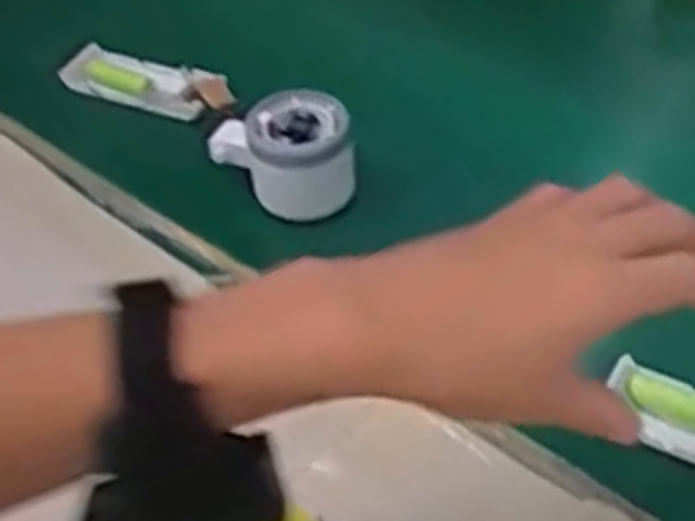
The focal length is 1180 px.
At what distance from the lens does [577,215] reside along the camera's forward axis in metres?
0.411

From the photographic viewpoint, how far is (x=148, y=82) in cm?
78.2

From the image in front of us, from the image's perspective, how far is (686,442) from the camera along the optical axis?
1.774 ft

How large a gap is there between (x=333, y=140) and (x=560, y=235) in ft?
0.889

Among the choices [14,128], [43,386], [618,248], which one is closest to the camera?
[43,386]

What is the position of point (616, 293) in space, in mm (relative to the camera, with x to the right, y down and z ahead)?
(91, 11, 392)

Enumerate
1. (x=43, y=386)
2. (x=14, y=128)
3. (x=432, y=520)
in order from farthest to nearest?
(x=14, y=128)
(x=432, y=520)
(x=43, y=386)

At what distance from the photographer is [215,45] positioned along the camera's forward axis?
47.04 inches

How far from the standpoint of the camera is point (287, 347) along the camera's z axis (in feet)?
1.210

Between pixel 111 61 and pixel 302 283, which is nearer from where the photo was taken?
pixel 302 283

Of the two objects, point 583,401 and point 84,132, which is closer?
point 583,401

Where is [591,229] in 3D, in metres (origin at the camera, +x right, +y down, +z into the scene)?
(0.085, -0.011, 0.407)

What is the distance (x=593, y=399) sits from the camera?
1.286 feet

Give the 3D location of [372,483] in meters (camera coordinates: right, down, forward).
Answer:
(0.012, 0.102, 0.539)

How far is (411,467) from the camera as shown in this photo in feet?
1.775

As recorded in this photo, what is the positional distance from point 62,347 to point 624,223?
0.638 feet

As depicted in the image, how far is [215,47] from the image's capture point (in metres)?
1.195

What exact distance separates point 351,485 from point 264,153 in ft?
0.727

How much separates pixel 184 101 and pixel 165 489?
1.363 feet

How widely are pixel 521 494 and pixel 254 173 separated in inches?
10.12

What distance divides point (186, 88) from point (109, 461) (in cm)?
44.1

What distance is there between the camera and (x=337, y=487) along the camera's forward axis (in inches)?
21.10

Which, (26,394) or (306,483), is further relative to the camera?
(306,483)
